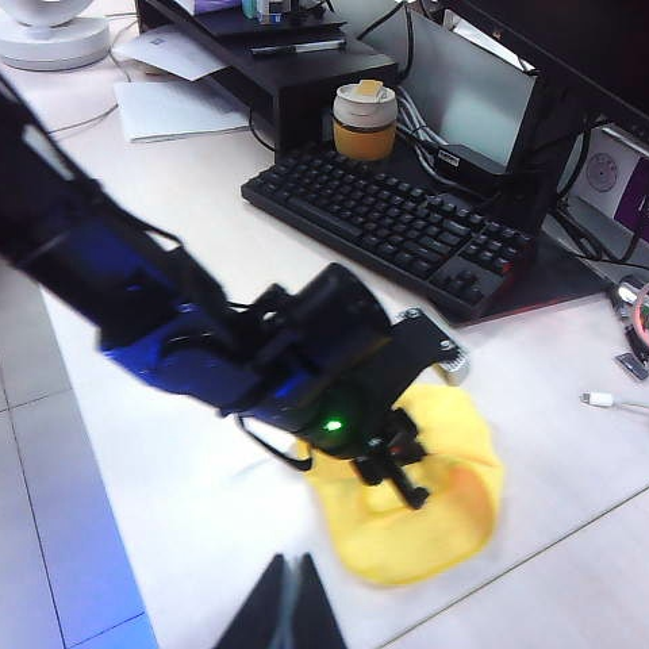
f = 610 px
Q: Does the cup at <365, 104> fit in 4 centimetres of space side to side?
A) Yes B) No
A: B)
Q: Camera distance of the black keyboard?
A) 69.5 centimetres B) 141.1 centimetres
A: A)
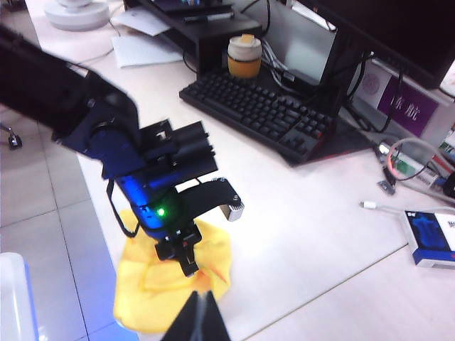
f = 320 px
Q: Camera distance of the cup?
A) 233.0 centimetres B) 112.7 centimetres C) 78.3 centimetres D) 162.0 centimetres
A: C)
